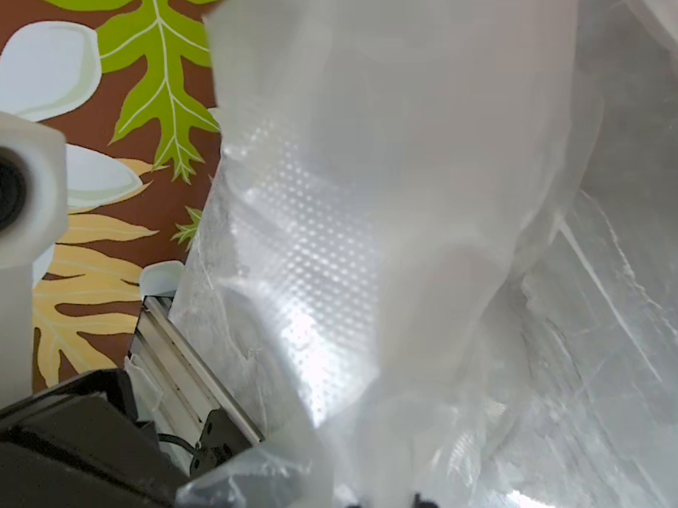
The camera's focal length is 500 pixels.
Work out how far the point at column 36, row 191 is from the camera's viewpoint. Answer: Roughly 12.6 cm.
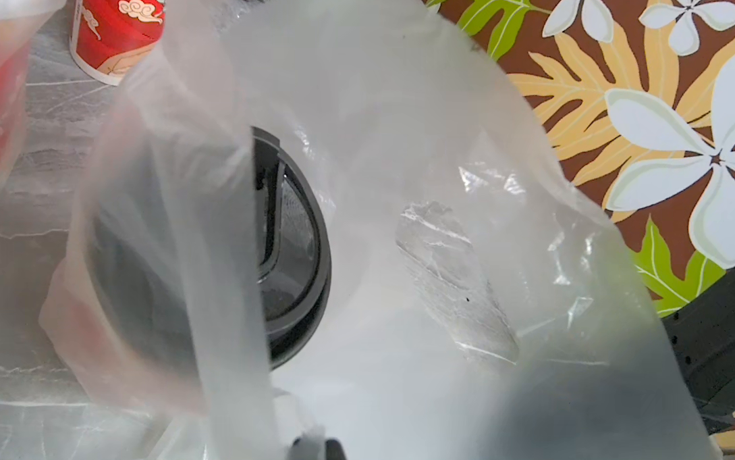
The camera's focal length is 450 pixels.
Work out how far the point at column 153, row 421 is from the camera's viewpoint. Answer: Roughly 27.1 cm.
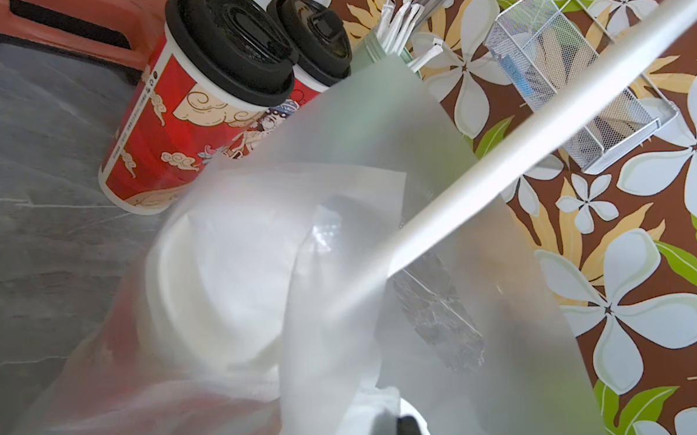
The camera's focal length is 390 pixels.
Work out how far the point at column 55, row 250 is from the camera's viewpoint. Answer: Roughly 30.4 cm.
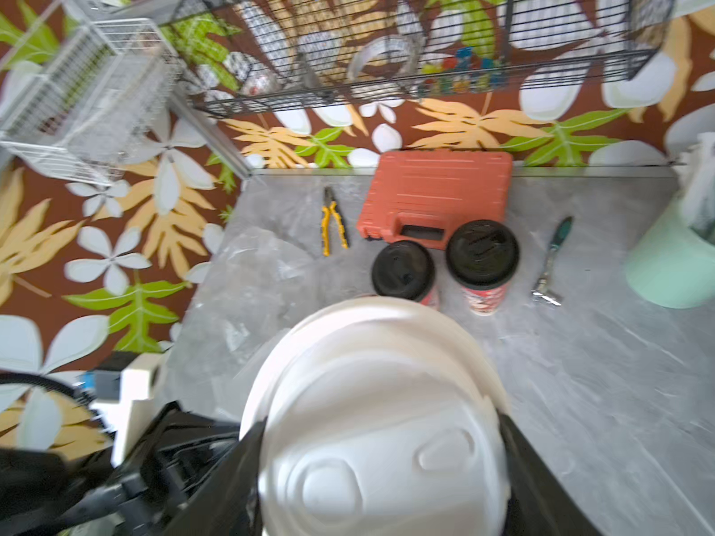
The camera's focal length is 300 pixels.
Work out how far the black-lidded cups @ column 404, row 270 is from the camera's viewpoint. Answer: Roughly 38.9 cm.
